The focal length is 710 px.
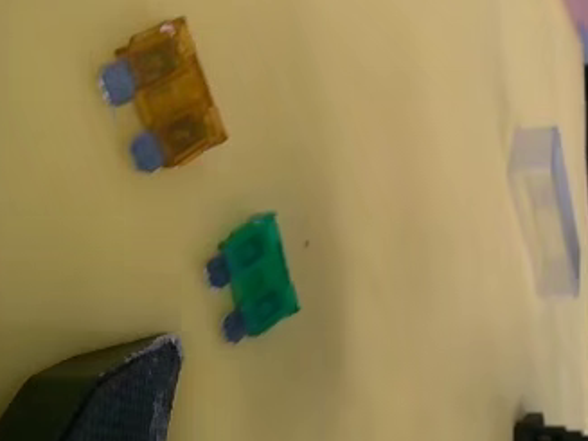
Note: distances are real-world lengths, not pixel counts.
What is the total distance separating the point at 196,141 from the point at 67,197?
0.022 m

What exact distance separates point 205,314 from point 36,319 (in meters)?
0.033

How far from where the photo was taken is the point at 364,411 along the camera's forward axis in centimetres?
15.6

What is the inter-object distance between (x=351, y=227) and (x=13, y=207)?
93 mm

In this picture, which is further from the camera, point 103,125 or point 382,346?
point 382,346

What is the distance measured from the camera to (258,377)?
11.9cm

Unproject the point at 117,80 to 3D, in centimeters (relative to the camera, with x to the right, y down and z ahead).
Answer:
(-2.4, -1.9, 10.2)

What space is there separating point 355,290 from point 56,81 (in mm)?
85

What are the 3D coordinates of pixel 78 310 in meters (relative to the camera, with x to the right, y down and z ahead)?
(-0.027, 0.011, 0.090)

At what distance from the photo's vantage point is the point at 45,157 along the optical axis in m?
0.092

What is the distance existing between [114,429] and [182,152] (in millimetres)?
45

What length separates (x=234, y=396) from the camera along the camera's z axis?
0.370ft

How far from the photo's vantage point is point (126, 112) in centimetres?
10.4

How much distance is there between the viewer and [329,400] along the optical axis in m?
0.142

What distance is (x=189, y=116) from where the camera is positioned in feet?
0.352

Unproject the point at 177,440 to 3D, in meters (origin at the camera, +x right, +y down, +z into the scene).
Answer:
(-0.017, 0.031, 0.099)

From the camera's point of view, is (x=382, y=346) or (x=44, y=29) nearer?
(x=44, y=29)

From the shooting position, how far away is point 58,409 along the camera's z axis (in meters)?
0.070

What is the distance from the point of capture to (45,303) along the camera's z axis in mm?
87
